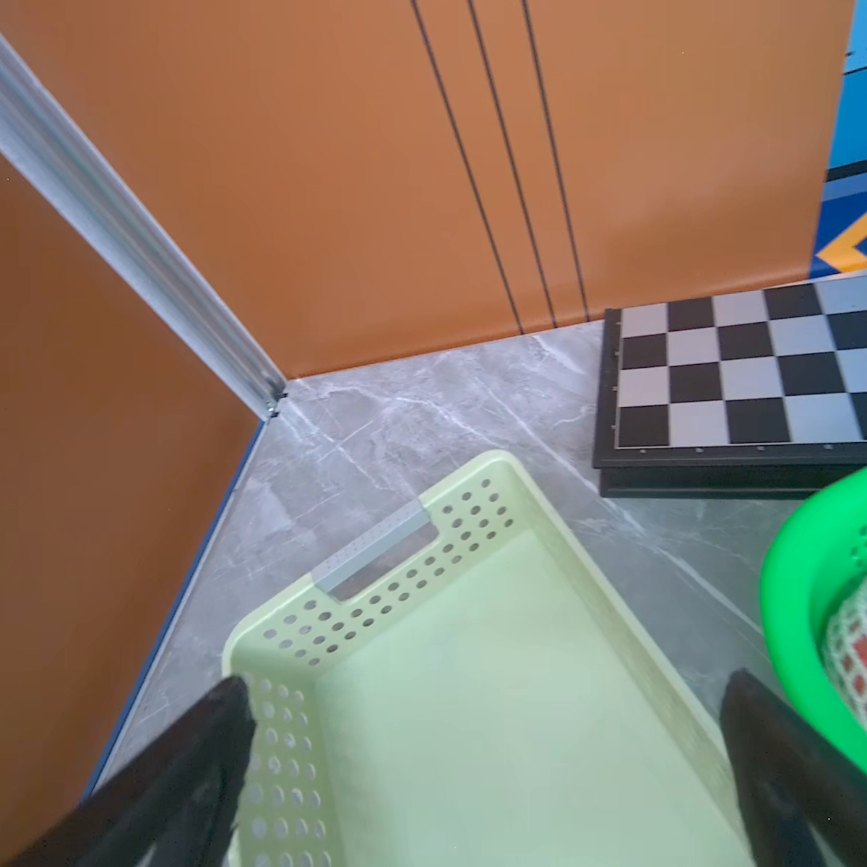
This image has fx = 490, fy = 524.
Question: how far do I still have to push forward to be even with the empty pale green basket @ (487,602)
Use millimetres.
Answer: 189

